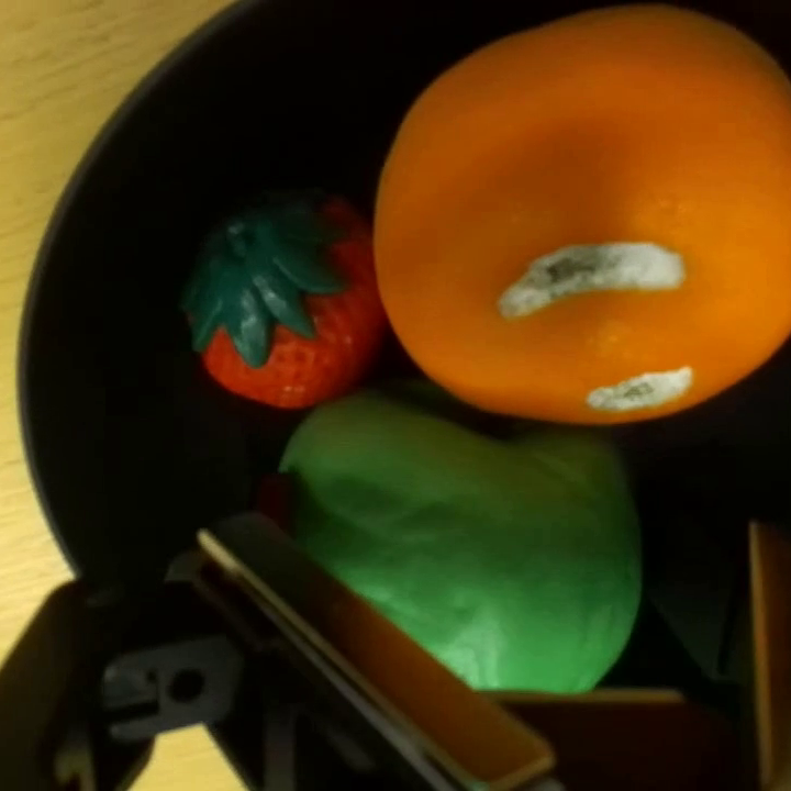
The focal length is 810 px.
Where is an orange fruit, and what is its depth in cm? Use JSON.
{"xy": [609, 193], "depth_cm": 11.9}
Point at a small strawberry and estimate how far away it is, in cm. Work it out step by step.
Location: (282, 305)
Opposite edges: (265, 204), (301, 408)
Span in the image = sqrt((301 - 265)^2 + (408 - 204)^2) = 207 px
Physical span ≈ 4.4 cm
Distance from the camera = focal length * physical span / span in the image = 810 * 4.4 / 207 = 17.2 cm
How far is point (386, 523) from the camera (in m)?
0.144
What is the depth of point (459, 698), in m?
0.084
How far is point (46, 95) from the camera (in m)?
0.182
